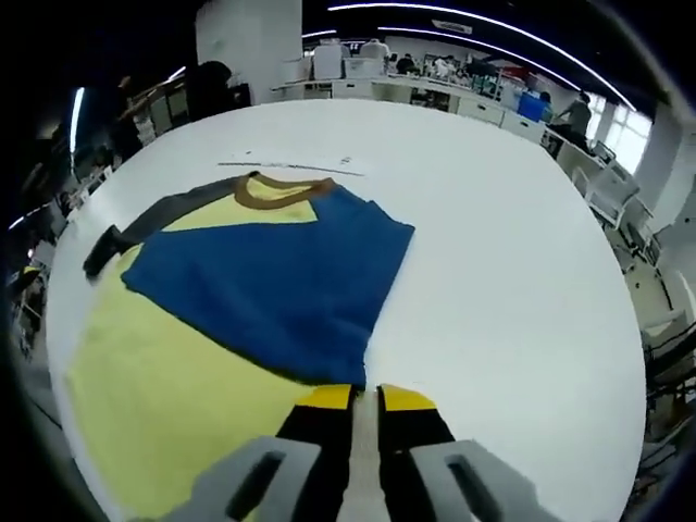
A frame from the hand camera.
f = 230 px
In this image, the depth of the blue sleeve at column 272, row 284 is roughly 164 mm.
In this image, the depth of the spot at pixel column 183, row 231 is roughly 210 mm.
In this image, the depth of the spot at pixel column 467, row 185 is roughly 270 mm.
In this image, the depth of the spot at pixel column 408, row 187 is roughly 257 mm.
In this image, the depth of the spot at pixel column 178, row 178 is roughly 324 mm.
